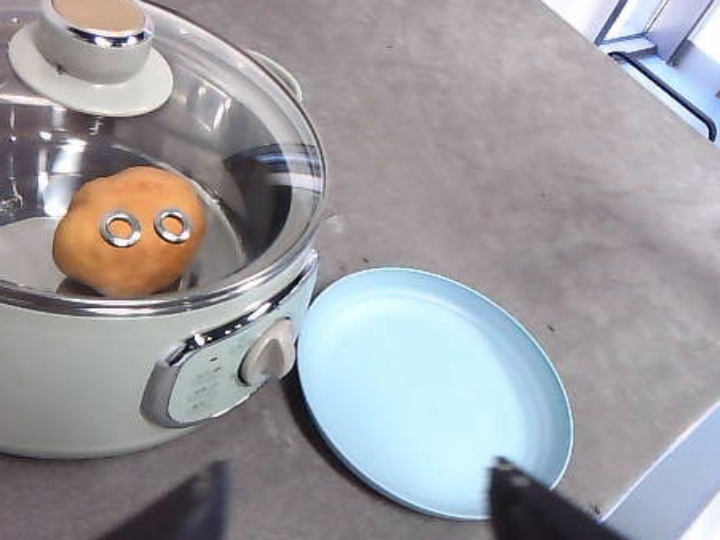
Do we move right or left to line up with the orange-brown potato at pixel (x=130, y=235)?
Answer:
left
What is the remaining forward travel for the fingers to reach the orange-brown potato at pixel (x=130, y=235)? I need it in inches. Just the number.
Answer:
9.4
